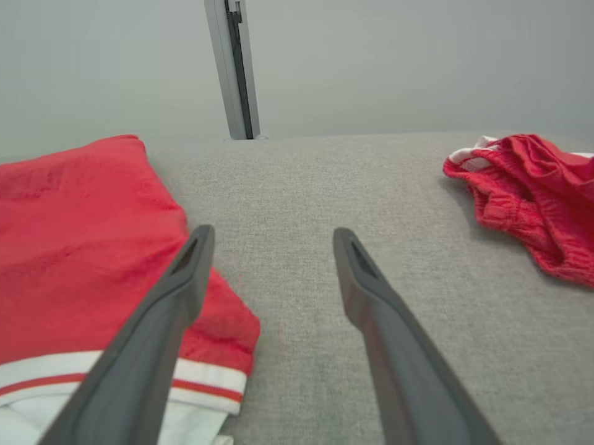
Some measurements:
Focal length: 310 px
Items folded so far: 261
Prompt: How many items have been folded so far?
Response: So far, 261 items have been folded.

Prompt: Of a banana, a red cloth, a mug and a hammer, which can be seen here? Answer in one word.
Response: Cloth

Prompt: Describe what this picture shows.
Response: Two dark gripper fingers reach over a grey surface, with a red and white piece of fabric on the left and a crumpled red one on the right.

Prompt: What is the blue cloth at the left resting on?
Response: The cloth is red, not blue; it rests on a grey surface.

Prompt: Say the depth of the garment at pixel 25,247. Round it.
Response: Around 0.18 m.

